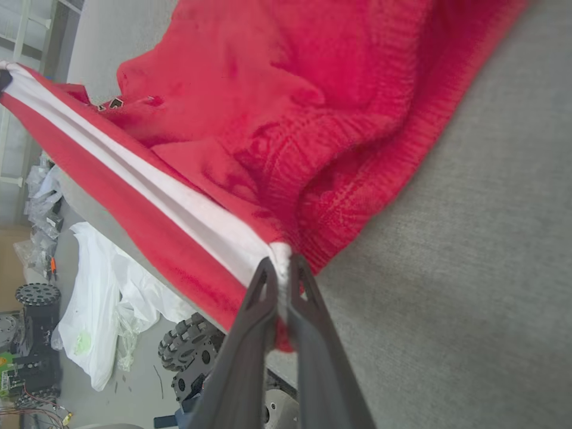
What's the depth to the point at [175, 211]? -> Estimated at 135 mm.
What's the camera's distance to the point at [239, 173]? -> Depth: 140 mm.
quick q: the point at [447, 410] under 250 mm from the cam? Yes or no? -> yes
